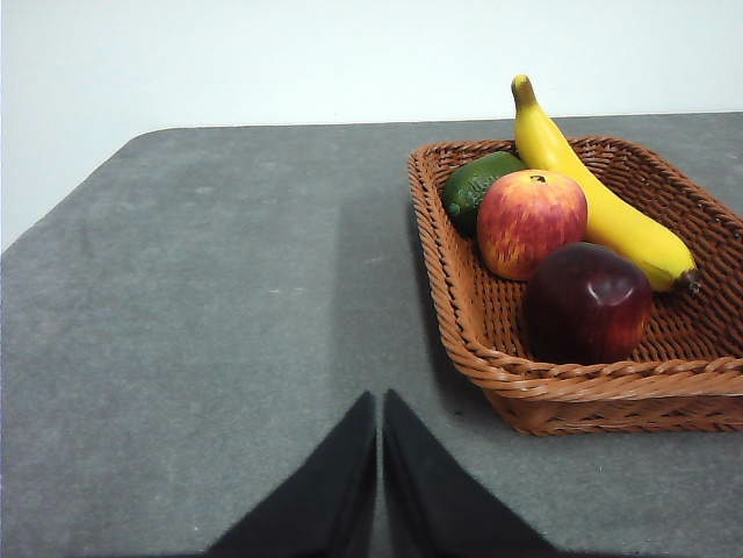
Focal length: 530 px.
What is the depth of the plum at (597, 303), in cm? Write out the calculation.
Actual size ≈ 6.3 cm
Edge pixels: (524, 300), (649, 306)
Size in the image = sqrt((649 - 524)^2 + (306 - 300)^2) = 125 px
Depth = focal length * actual size / size in the image = 530 * 6.3 / 125 = 26.7 cm
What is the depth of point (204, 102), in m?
0.681
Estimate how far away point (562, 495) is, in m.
0.233
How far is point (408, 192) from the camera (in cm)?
51.6
